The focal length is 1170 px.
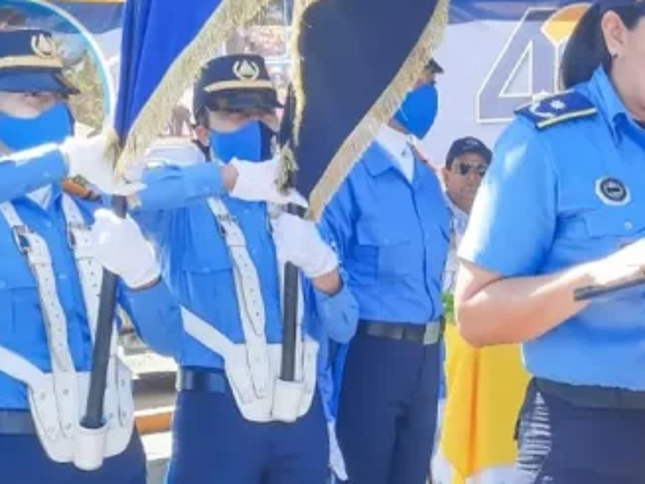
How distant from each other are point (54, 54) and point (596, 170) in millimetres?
1196

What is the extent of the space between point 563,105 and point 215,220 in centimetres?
111

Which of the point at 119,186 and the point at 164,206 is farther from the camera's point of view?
the point at 164,206

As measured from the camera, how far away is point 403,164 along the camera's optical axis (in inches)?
142

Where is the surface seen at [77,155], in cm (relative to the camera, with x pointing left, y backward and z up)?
(44, -217, 16)

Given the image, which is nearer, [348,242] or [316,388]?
[316,388]

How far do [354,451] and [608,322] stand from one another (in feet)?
5.07

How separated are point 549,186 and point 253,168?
96 centimetres

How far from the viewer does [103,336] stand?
2452mm

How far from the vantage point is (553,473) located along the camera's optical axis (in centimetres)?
195

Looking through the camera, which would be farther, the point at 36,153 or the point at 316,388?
the point at 316,388

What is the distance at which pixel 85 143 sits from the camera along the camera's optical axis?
85.8 inches

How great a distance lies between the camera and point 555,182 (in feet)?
6.38

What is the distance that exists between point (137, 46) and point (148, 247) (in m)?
0.64

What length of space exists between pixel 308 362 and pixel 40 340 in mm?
661

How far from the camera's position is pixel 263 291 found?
2.86 meters

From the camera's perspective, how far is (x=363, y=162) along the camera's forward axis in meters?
3.56

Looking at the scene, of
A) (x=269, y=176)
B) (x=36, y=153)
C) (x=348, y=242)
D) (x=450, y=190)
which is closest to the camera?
(x=36, y=153)

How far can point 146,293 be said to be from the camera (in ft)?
8.57

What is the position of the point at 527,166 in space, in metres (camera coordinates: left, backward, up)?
(-0.35, -1.95, 0.13)

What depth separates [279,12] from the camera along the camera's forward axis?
545 cm

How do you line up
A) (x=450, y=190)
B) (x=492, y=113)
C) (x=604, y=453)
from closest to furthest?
1. (x=604, y=453)
2. (x=450, y=190)
3. (x=492, y=113)

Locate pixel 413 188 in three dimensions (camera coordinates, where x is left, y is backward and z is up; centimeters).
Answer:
(-28, -361, 16)
